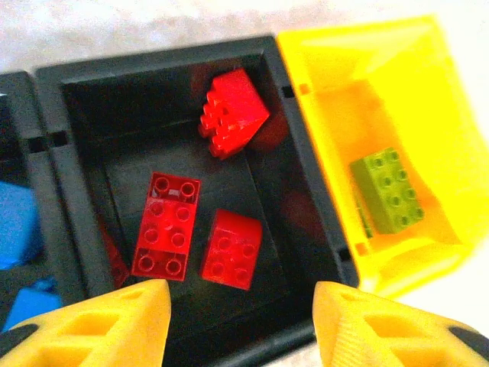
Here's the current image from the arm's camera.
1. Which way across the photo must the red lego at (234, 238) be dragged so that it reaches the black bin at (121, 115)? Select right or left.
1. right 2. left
2
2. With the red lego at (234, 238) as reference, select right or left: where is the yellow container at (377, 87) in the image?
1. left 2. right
2
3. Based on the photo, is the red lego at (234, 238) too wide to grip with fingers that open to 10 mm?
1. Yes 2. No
1
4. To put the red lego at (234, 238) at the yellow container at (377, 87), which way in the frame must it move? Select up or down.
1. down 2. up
2
